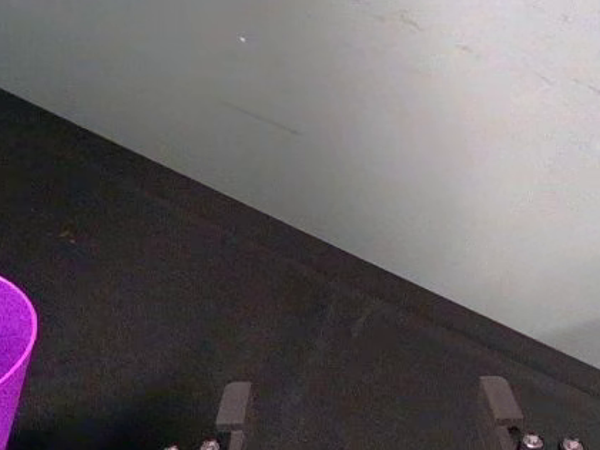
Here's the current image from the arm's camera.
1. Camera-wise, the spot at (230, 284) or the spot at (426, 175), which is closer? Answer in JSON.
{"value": "spot at (230, 284)"}
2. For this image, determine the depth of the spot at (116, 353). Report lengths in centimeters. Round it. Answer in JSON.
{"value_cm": 29}
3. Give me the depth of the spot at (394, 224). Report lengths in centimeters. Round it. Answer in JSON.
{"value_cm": 73}
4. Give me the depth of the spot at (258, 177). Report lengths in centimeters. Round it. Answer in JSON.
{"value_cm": 77}
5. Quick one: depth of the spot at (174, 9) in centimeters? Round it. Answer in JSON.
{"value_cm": 72}
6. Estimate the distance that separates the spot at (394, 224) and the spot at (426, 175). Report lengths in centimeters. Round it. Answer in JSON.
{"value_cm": 8}
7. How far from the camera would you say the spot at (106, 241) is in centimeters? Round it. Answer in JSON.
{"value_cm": 36}
